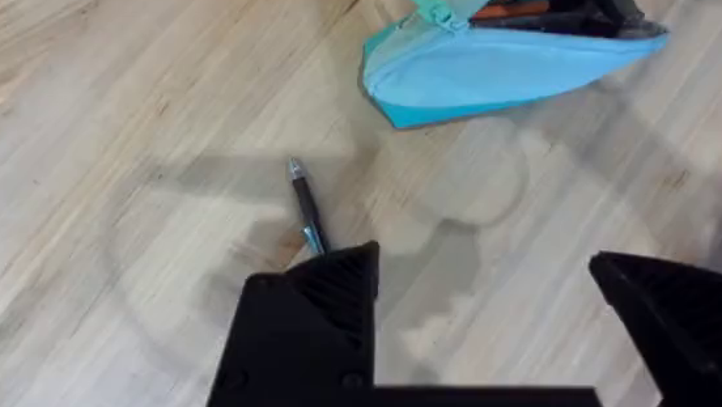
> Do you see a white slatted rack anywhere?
Nope
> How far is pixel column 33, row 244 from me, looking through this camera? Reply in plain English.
348 mm, roughly.
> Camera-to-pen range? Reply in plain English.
It's about 377 mm away.
